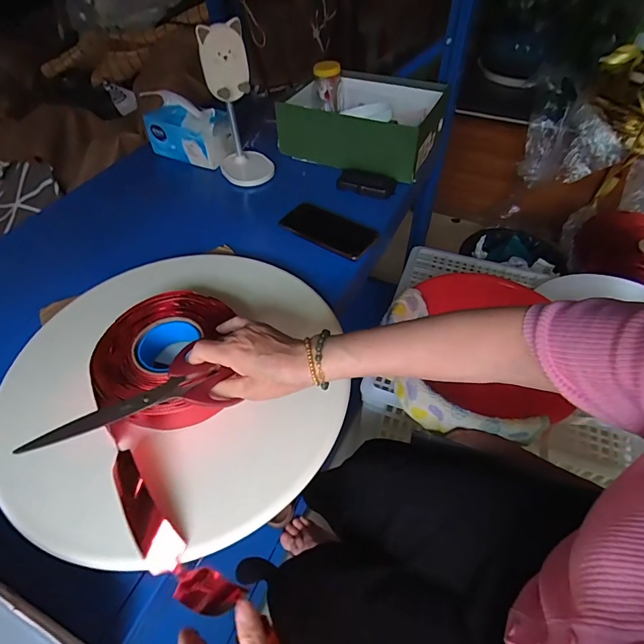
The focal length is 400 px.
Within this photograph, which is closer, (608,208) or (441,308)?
(441,308)

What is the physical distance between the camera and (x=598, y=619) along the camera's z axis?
0.732 feet

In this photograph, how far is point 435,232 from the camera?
5.817 feet

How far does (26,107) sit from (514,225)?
5.686 ft

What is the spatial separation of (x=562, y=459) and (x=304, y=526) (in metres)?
0.528

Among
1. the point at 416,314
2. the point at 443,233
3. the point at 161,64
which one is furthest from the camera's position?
the point at 443,233

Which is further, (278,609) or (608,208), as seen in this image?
(608,208)

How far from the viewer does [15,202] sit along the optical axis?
1.138 meters

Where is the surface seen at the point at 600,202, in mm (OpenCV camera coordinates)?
(884, -378, 1263)

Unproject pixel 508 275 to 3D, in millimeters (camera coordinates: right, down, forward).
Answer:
(443, -111, 949)

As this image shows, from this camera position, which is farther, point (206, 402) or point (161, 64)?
point (161, 64)

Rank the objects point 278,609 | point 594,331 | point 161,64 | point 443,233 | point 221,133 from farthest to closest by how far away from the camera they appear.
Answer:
point 443,233 → point 161,64 → point 221,133 → point 278,609 → point 594,331

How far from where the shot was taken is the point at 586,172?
3.836 ft

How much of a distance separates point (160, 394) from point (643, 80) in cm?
141.9

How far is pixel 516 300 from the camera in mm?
759

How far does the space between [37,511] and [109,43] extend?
129.9 cm

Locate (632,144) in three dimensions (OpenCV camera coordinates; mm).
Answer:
(873, -498, 1118)

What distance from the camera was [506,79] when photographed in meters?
1.483

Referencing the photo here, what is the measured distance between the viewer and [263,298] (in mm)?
560

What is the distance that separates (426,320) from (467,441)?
31.5 cm

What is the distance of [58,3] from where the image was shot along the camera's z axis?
1.084 metres

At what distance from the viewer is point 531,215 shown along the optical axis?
1.495 m

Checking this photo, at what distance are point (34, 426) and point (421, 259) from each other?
2.706 ft
